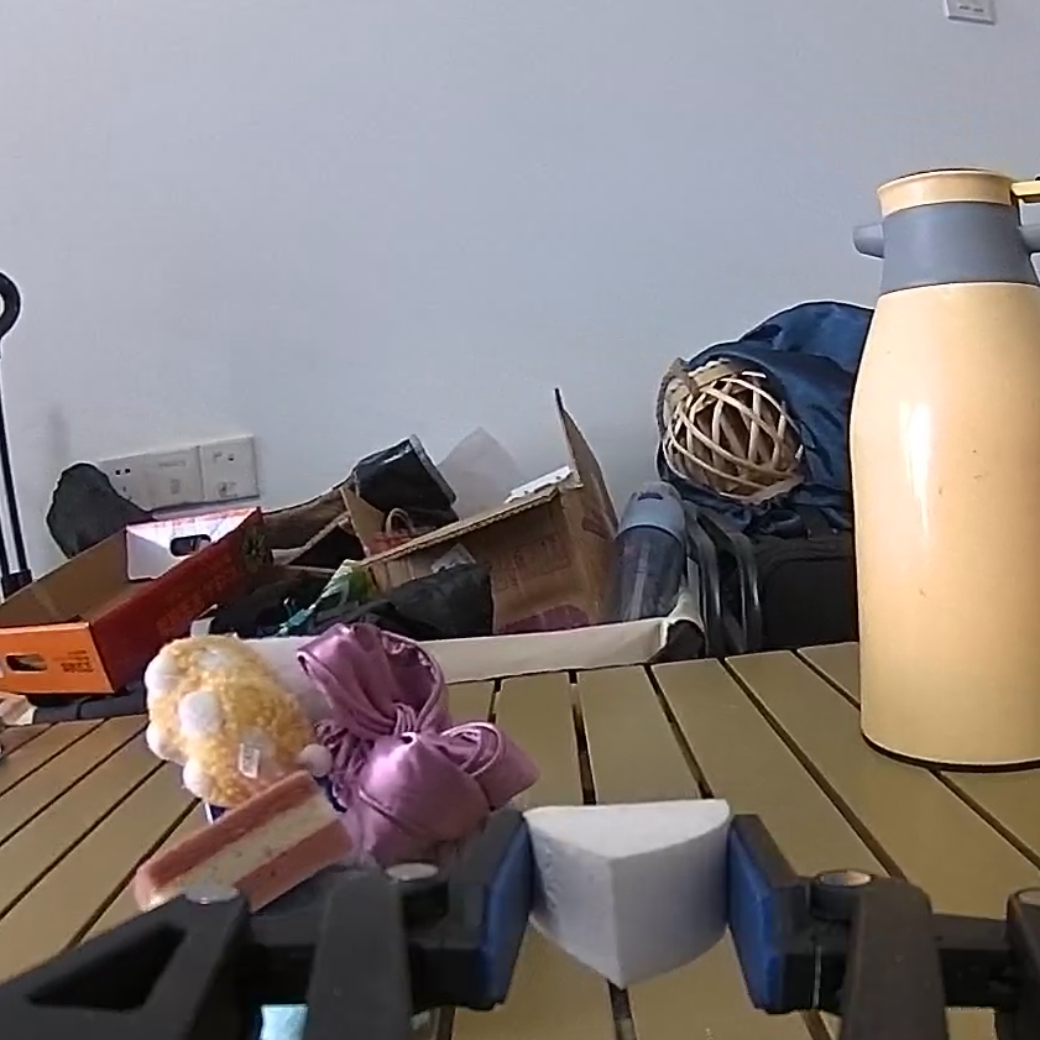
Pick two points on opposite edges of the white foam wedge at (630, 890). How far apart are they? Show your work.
True size: about 2.5 cm
Opposite edges: (627, 804), (635, 982)
Apparent size = sqrt((635 - 627)^2 + (982 - 804)^2) = 178 px
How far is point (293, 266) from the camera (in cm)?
118.8
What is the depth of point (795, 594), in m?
0.816
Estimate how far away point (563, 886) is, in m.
0.121
